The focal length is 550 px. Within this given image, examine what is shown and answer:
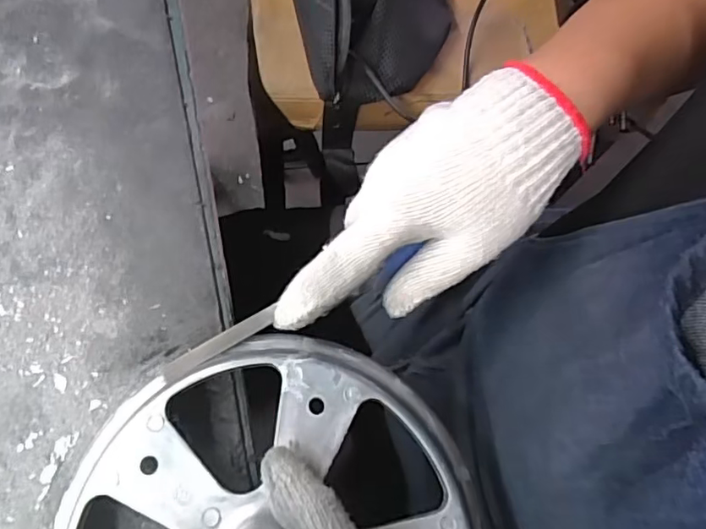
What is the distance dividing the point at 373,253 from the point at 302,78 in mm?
276

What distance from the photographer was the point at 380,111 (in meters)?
0.528

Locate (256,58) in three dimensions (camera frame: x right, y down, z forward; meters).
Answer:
(-0.097, -0.206, 0.521)

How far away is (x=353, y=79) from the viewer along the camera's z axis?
497 millimetres

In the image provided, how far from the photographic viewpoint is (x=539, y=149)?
0.280 m

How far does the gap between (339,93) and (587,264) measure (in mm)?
281

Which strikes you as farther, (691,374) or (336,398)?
(336,398)

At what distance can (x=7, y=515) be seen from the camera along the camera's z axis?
0.286 m

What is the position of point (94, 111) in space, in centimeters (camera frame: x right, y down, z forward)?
(-18.2, -10.8, 36.3)

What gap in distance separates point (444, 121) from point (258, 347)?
0.166 meters

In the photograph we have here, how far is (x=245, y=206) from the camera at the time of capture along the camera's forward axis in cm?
112.2

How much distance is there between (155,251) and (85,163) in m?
0.082

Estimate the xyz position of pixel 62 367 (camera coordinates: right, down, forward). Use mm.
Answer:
(-167, 57, 310)

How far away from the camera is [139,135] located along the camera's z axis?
14.24 inches

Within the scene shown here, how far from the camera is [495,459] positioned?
361mm

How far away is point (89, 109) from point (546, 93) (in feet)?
0.974

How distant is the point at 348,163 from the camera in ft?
1.903

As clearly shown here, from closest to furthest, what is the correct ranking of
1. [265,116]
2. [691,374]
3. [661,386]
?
[691,374] < [661,386] < [265,116]

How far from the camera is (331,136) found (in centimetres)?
54.3

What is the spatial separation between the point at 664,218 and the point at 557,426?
0.117 meters

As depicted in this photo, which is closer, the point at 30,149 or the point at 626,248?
the point at 626,248

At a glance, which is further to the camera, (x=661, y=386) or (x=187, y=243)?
(x=187, y=243)

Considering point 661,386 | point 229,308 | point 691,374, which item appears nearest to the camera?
point 691,374
